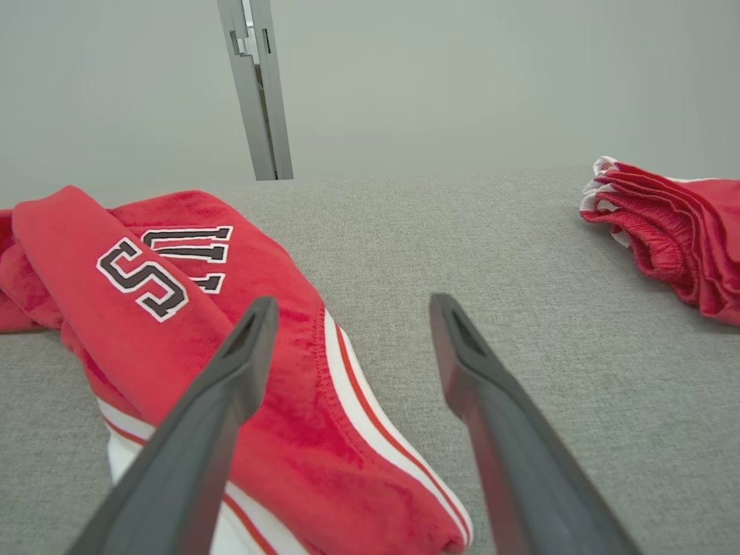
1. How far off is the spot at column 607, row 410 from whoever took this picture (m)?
0.197
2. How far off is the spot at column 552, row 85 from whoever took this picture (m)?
0.672
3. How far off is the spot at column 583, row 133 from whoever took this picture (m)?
0.725
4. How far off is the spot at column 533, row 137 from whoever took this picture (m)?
0.725
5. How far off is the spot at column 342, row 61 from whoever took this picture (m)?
0.631
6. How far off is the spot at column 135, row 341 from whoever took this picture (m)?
0.167
